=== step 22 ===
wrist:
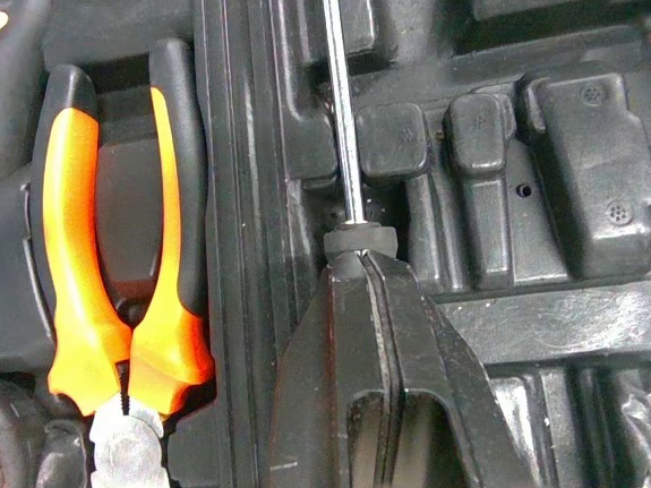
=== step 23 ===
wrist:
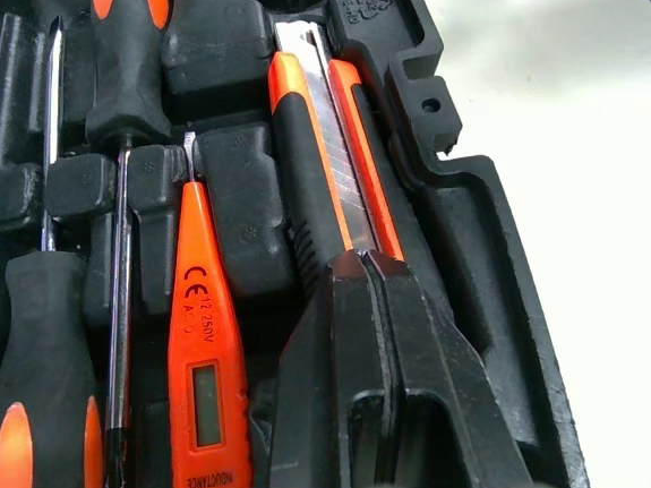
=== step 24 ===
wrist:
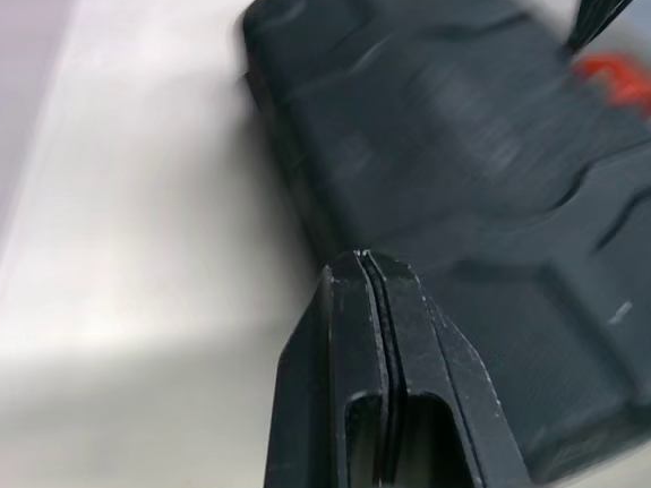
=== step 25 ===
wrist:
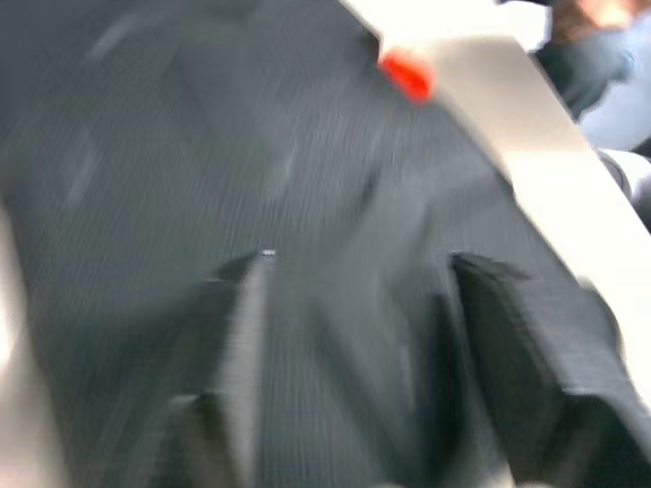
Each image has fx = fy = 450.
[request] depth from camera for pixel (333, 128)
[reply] 14.7 centimeters
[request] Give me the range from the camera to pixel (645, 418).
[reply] 6.2 centimeters
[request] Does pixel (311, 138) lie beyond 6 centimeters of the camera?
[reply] yes
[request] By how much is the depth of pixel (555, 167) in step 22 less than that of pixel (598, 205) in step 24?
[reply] 4.5 centimeters
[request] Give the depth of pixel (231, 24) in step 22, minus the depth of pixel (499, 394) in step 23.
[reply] 2.4 centimeters
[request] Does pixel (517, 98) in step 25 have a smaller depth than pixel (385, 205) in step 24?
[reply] no
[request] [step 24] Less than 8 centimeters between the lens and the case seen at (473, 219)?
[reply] no
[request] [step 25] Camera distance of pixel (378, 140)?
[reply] 15.0 centimeters
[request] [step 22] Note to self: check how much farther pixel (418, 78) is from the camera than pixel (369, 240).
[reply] 2.7 centimeters
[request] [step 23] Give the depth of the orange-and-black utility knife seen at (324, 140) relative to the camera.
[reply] 12.4 centimeters
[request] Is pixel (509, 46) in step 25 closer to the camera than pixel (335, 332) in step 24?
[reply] no
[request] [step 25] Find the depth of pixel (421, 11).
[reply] 24.5 centimeters
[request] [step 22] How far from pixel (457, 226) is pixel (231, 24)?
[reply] 8.0 centimeters
